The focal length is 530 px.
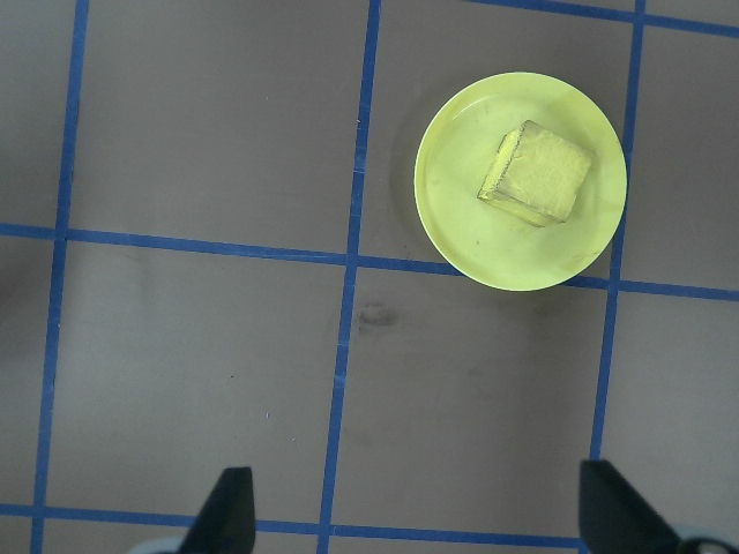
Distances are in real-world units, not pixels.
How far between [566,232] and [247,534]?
40.4cm

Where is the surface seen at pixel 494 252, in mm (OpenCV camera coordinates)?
(106, -21, 469)

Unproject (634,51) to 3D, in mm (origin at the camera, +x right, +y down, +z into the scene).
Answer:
(232, -201, 475)

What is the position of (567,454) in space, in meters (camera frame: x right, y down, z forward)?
(0.176, 0.162, 0.485)

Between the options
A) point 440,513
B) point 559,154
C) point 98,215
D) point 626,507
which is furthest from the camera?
point 440,513

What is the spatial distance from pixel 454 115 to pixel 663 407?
0.327 metres

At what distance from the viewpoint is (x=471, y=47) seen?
464 mm

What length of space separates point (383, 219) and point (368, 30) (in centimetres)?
16.2

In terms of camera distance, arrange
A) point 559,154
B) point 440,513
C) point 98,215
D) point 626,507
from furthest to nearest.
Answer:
point 440,513
point 98,215
point 559,154
point 626,507

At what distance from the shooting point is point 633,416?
0.488m

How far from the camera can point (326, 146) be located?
45.8 cm

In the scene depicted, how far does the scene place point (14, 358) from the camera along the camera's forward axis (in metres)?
0.446

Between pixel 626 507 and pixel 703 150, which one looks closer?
pixel 626 507

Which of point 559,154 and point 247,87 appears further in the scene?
point 247,87

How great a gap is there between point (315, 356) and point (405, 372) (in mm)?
80

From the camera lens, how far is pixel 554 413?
0.482 metres

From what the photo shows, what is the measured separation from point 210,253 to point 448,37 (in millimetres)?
277

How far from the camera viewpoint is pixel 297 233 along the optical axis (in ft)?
1.506

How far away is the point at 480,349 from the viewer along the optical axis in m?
0.475

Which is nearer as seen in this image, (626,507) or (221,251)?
(626,507)

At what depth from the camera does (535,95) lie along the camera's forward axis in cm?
46.1

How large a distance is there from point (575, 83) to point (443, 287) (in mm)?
215

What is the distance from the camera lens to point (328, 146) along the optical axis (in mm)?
458
